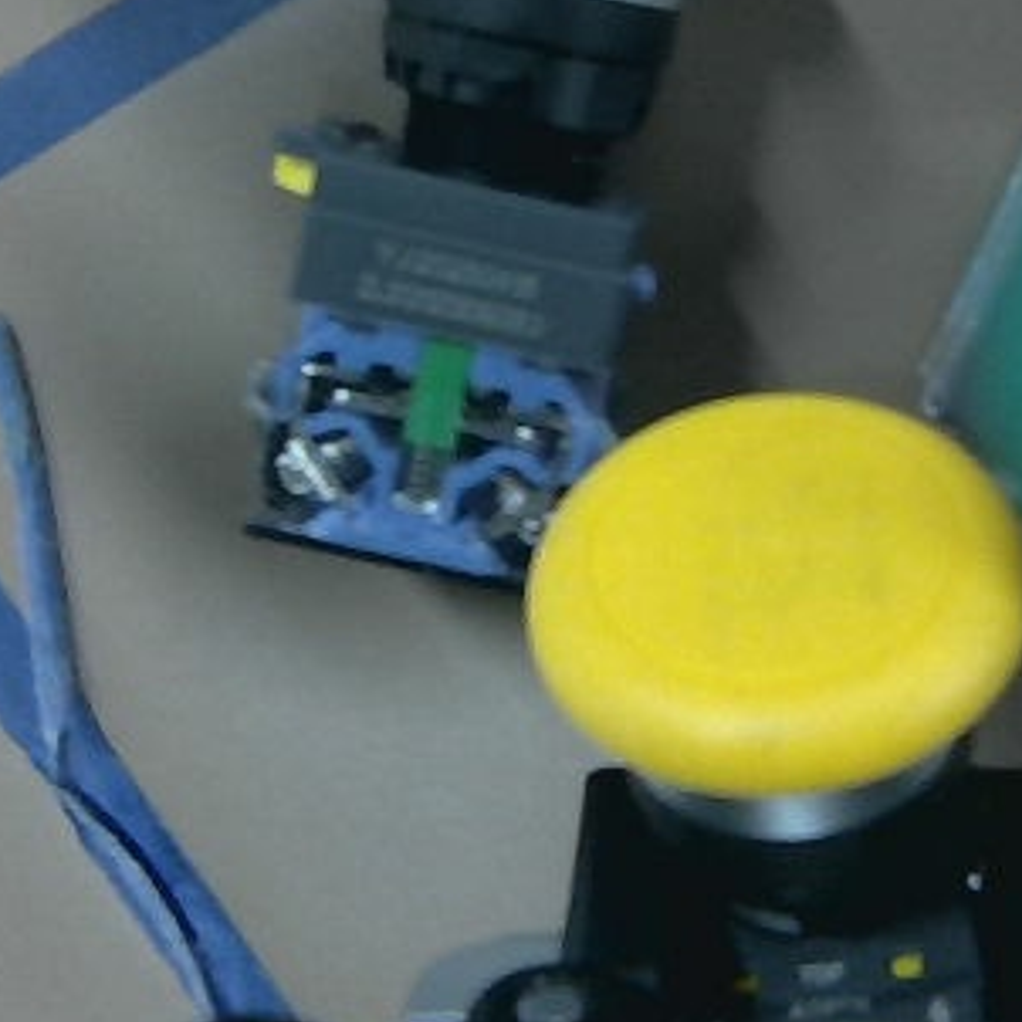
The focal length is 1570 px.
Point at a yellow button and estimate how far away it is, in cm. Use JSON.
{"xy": [783, 593], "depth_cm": 13.0}
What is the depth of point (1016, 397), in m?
0.145
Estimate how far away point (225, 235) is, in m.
0.182
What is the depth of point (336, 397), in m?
0.156
